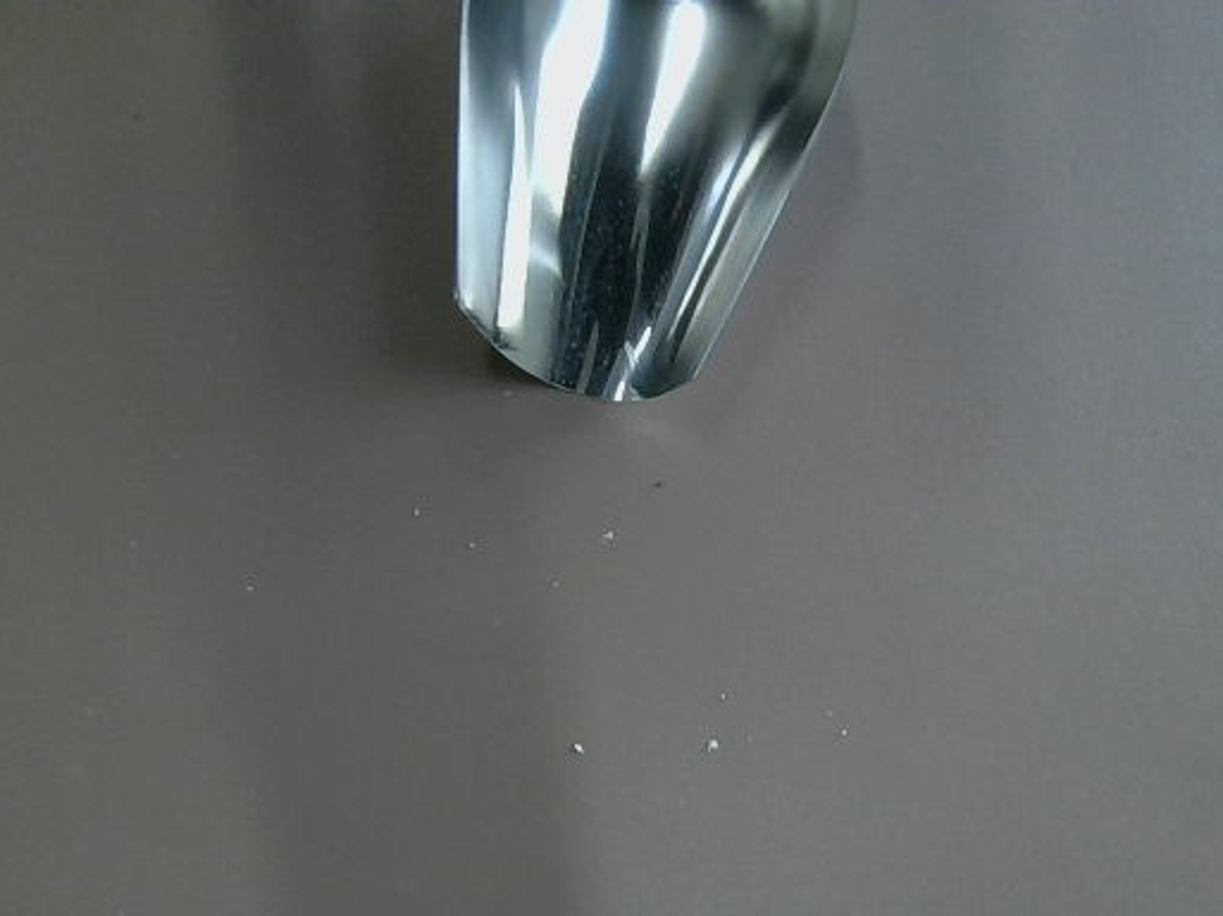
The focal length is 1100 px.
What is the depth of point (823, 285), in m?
0.316
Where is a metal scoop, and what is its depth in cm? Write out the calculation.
Pixel: (637, 132)
Edge pixels: (458, 200), (783, 200)
Size in the image = 783 − 458 = 325 px
Real size ≈ 8.5 cm
Depth = focal length × real size / size in the image = 1100 × 8.5 / 325 = 28.8 cm
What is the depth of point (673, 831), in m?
0.328
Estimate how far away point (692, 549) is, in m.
0.322
